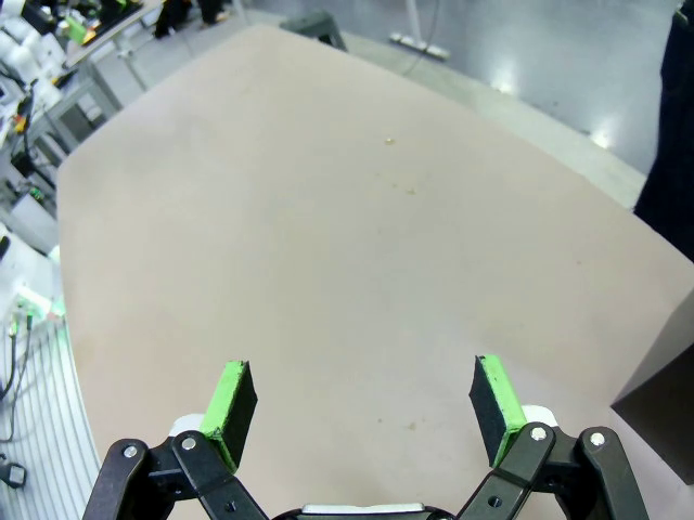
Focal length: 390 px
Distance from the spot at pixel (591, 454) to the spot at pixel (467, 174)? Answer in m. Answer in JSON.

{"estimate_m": 0.374}

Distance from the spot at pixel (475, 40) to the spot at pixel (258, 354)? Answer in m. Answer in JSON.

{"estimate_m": 2.587}

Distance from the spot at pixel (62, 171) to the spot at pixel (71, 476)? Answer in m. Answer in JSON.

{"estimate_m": 0.640}

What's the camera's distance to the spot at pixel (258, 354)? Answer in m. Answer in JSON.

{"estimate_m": 0.360}

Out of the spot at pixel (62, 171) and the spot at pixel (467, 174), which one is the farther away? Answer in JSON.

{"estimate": "spot at pixel (62, 171)"}

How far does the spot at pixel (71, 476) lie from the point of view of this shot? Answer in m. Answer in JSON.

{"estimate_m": 0.478}

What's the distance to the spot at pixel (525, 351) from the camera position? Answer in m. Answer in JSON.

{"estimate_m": 0.299}

